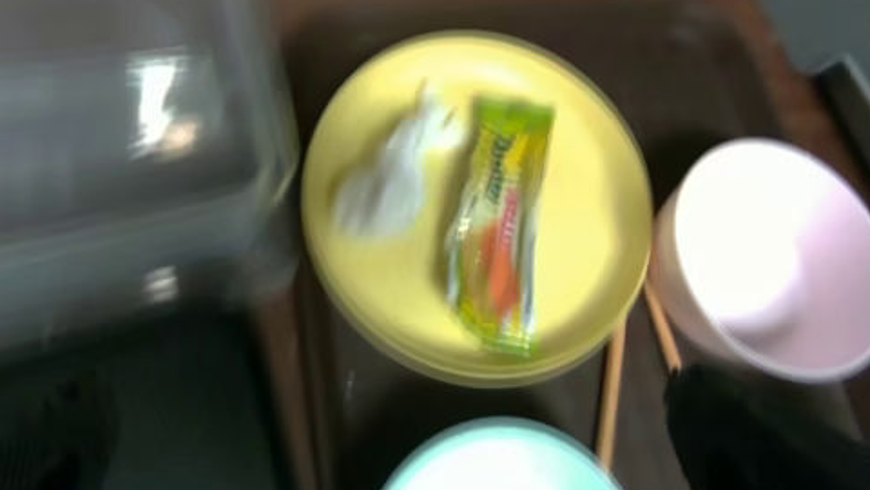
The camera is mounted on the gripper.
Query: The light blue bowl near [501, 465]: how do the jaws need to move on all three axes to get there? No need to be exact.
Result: 5 cm to the right / 17 cm down / 12 cm forward
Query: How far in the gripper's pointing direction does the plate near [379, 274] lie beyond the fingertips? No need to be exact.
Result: 18 cm
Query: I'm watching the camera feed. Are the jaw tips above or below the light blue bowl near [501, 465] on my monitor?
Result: above
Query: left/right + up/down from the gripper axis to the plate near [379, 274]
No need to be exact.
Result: 1 cm to the left / 10 cm down
